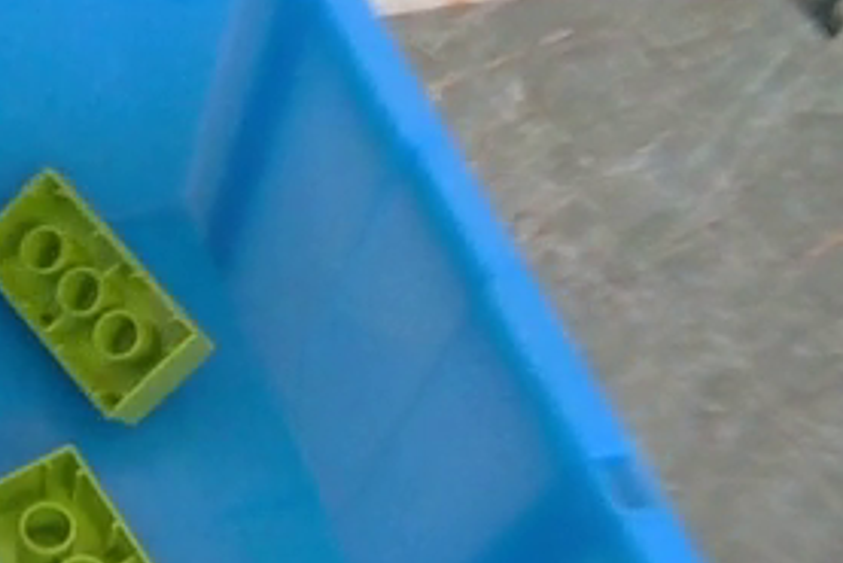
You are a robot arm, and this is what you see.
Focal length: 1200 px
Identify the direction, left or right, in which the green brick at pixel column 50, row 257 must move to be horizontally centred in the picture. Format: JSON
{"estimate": "right"}
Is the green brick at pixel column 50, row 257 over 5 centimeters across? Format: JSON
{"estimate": false}
